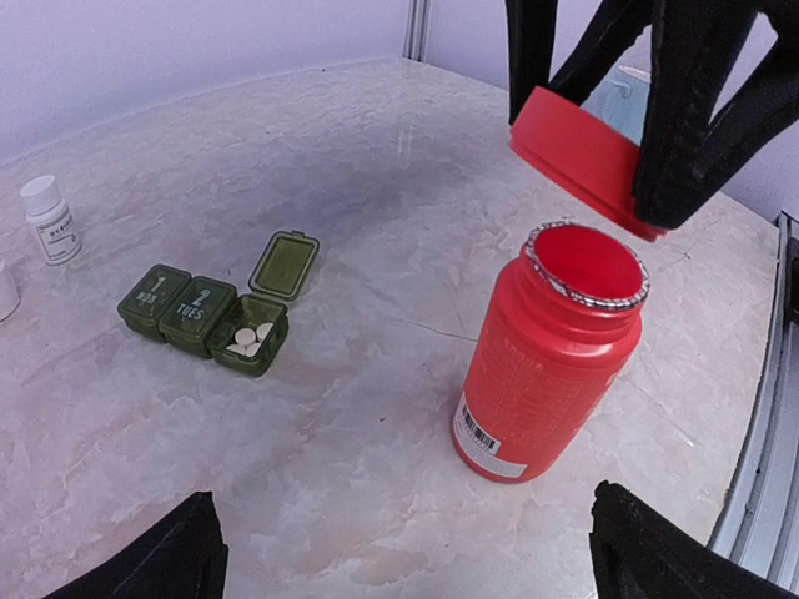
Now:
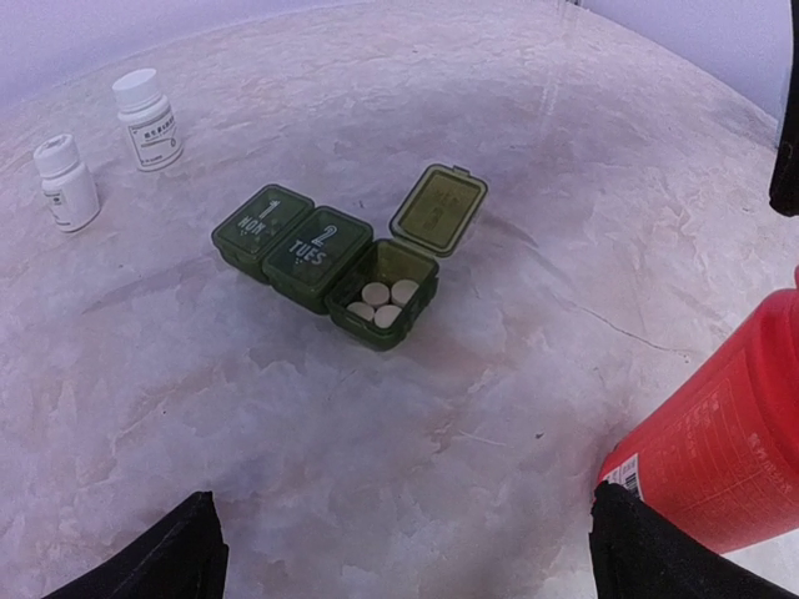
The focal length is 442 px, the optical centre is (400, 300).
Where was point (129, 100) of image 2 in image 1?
[35, 204]
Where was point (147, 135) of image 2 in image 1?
[53, 233]
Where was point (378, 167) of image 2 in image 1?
[240, 240]
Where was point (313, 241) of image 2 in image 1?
[193, 303]
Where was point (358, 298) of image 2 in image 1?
[233, 342]
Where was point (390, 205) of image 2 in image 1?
[249, 268]
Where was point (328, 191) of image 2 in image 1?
[203, 264]
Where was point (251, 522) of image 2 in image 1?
hidden
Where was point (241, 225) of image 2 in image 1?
[139, 298]
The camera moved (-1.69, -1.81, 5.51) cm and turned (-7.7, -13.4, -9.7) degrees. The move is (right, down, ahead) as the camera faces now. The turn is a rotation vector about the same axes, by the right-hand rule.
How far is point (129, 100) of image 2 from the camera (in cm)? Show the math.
In image 1: (35, 204)
Lens distortion: too large to triangulate
Depth by eye ≈ 20.0 cm
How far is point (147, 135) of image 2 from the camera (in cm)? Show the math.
In image 1: (53, 233)
Lens distortion: too large to triangulate
Depth by eye ≈ 21.8 cm
